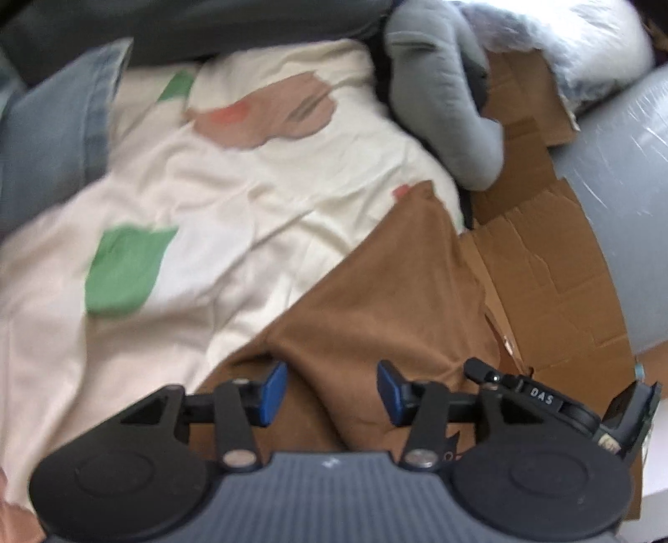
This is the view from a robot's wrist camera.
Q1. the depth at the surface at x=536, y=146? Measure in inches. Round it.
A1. 16 inches

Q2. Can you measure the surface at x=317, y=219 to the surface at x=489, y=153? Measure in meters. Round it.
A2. 0.27 meters

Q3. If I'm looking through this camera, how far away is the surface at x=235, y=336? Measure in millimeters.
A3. 191 millimeters

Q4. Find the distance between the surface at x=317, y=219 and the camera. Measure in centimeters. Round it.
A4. 23 centimeters

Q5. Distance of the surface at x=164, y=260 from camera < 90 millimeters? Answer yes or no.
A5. no

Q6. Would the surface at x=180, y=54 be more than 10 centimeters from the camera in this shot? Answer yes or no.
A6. yes

